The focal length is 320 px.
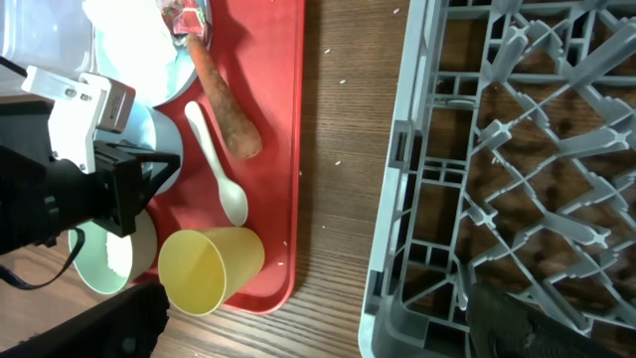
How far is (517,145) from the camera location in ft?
0.850

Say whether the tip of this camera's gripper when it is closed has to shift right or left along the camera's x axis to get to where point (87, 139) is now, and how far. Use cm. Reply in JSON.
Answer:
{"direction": "left", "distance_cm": 18.0}

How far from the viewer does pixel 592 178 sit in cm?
22.5

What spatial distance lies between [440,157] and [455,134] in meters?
0.023

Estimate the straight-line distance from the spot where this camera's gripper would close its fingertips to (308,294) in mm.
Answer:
252

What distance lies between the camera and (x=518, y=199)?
0.256 meters

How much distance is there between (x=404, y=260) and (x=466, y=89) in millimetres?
153

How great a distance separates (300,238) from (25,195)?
22.5cm

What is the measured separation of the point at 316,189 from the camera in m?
0.327

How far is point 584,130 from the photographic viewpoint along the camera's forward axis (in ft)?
0.795

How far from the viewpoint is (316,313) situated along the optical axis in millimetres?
329

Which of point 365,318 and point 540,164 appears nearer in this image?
point 365,318

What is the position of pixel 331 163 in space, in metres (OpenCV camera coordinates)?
(0.016, -0.014, 0.321)

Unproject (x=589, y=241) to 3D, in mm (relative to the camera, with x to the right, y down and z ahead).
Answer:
(144, 33, 167)

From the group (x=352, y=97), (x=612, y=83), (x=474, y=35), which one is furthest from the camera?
(x=352, y=97)

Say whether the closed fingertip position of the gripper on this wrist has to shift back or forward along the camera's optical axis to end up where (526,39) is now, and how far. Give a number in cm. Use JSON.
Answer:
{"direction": "forward", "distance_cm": 8.2}

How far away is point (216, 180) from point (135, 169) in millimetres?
105

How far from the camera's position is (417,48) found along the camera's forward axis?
0.627 ft

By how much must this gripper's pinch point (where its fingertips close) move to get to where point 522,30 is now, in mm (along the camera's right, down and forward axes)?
(115, -117, 82)

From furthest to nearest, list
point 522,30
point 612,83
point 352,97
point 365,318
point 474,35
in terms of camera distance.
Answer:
point 352,97, point 474,35, point 612,83, point 365,318, point 522,30

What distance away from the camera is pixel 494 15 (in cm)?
24.9

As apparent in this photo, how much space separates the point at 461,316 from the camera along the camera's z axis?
0.270 m

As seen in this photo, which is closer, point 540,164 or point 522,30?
point 522,30

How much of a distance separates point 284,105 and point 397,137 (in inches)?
6.52

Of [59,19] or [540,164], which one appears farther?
[59,19]

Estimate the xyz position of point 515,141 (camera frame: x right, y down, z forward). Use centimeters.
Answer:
(16.2, -3.0, 26.0)

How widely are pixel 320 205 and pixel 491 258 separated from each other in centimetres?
15.7
